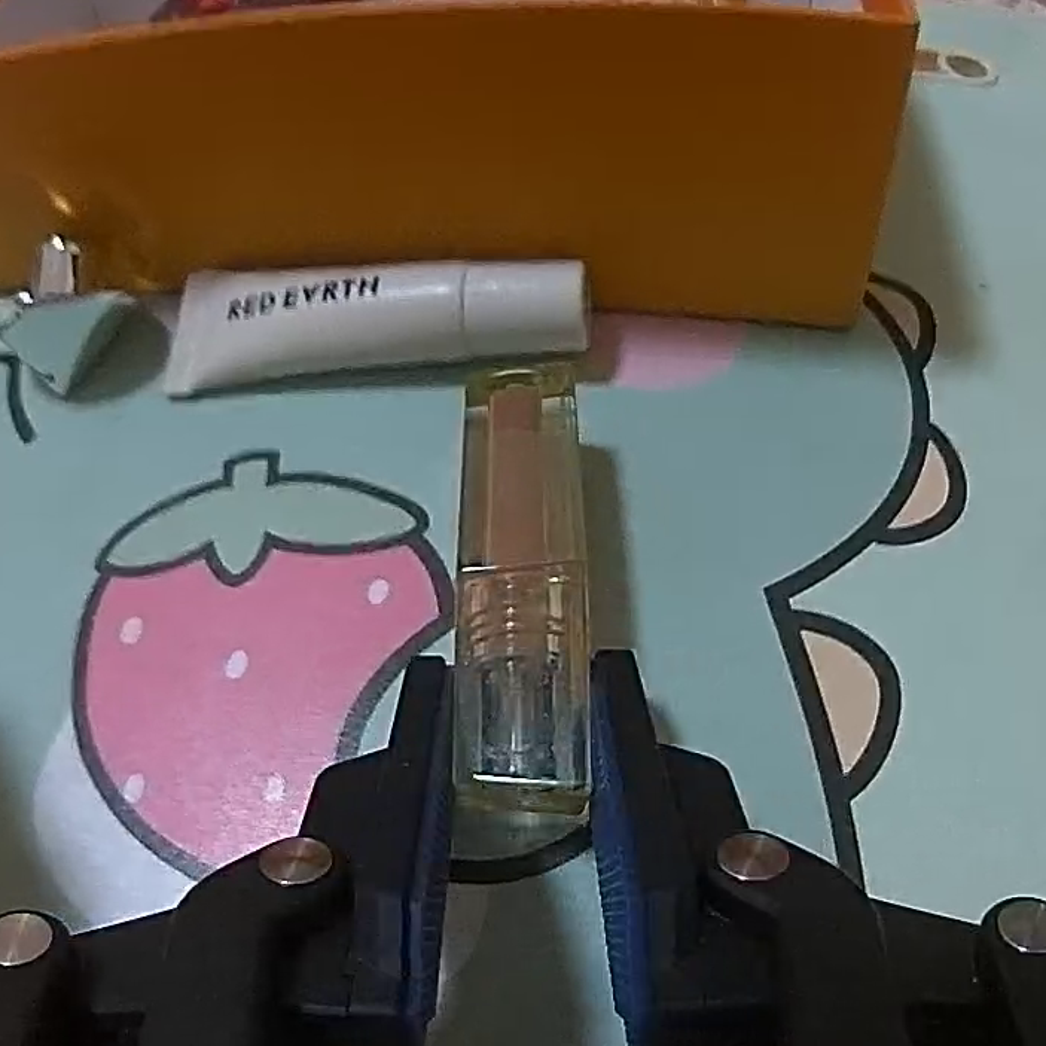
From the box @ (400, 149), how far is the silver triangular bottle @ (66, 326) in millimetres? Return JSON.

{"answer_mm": 82}

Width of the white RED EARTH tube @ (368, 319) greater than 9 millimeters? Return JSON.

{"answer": true}

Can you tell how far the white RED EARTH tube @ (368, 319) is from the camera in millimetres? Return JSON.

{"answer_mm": 166}

